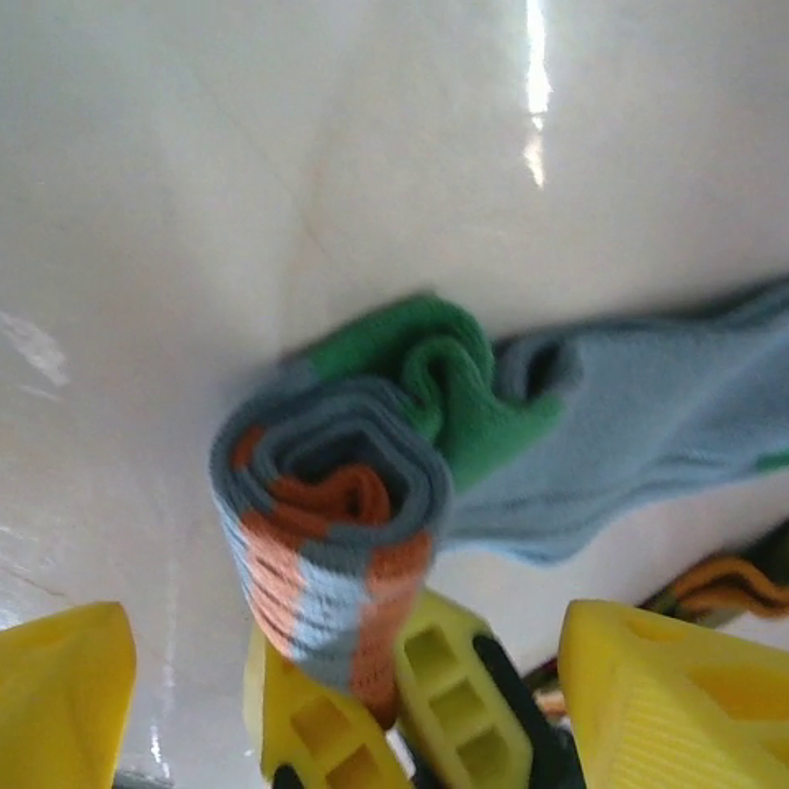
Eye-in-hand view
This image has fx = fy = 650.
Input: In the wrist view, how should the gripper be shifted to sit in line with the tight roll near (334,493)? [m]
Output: left by 0.002, up by 0.010
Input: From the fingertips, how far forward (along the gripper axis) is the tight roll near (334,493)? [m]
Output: 0.021
